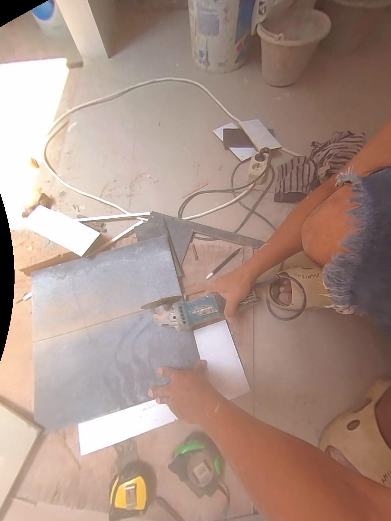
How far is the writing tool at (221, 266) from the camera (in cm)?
54.8
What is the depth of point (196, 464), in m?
0.361
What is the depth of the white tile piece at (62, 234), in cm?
52.8
